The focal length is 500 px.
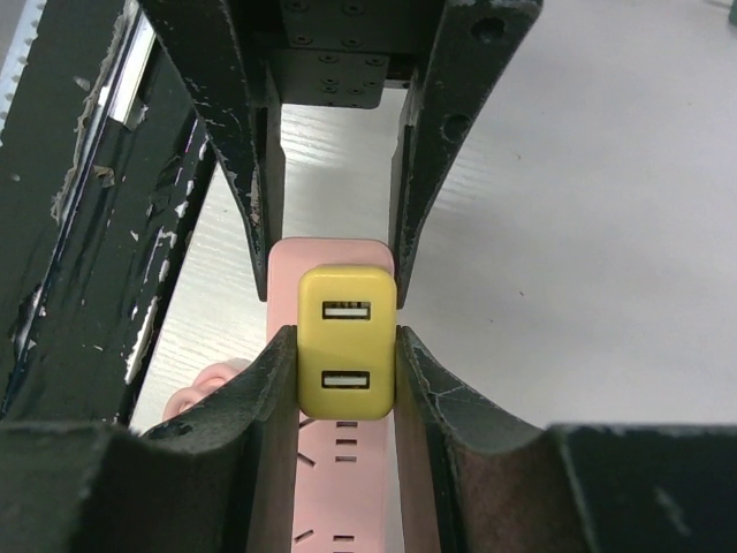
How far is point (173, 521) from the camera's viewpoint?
0.05m

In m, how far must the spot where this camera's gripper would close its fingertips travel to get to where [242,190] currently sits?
0.06

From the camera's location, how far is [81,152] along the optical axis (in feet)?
0.86

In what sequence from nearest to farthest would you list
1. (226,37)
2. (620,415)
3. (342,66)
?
(226,37)
(342,66)
(620,415)

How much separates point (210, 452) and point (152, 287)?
227 millimetres

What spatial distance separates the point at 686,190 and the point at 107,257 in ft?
0.99

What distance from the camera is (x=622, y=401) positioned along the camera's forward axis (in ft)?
0.81

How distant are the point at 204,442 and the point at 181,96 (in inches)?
9.72

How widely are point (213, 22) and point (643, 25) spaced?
24.3 centimetres

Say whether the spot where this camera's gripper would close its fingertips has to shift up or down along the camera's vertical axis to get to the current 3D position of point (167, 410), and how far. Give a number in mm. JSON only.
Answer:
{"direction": "down", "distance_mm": 46}

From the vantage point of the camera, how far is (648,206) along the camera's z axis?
254 mm

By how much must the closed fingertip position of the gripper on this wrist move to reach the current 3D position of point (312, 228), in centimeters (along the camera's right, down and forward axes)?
(-2.3, -4.2, 10.9)

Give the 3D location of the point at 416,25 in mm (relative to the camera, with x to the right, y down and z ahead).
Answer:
(13, -69, 137)

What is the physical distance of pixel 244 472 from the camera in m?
0.06

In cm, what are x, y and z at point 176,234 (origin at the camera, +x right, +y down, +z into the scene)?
(-10.1, -2.2, 25.9)

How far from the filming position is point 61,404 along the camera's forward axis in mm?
253

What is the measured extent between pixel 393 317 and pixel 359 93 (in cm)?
9.5

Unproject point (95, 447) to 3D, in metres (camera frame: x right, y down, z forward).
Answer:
(-0.019, 0.012, 0.035)

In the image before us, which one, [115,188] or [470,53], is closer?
[470,53]

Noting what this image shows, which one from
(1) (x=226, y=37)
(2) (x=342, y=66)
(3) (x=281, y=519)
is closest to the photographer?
(3) (x=281, y=519)

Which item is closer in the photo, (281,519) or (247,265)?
(281,519)

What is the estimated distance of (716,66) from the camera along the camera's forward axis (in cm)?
25.9

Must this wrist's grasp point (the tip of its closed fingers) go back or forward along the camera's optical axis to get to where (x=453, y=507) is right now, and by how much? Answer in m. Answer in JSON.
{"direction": "back", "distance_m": 0.090}

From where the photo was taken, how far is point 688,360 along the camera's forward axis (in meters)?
0.25

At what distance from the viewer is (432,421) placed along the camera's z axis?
0.258ft

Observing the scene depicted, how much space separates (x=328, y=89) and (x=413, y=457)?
137mm
